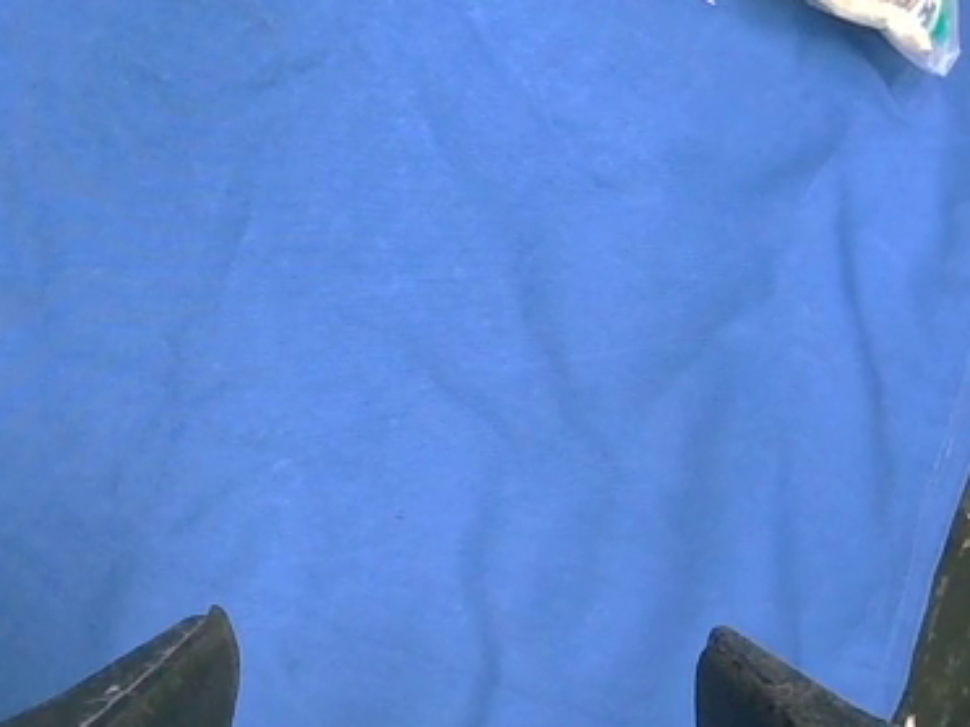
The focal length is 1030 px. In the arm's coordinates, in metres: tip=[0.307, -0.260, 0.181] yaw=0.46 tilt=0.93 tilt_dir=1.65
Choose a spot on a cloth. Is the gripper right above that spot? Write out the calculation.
Cloth: at (441, 282)
Where the gripper would land: (222, 566)
Gap right in the image ≈ 0.067 m
Gap up in the image ≈ 0.086 m
Image right, in the arm's axes = (cos(yaw), sin(yaw)) = (cos(0.46), sin(0.46)) = (0.896, 0.444)
Image up, in the arm's axes = (-sin(yaw), cos(yaw)) = (-0.444, 0.896)
Move = gap right * image right + gap up * image up = 0.067 * (0.896, 0.444) + 0.086 * (-0.444, 0.896) = (0.022, 0.107) m
New position = tip + move = (0.307, -0.260) + (0.022, 0.107) = (0.329, -0.153) m
Distance to move = sqrt(0.022^2 + 0.107^2) = 0.109 m
Lined up (within 0.02 m)? 0.109 >= 0.02, so no
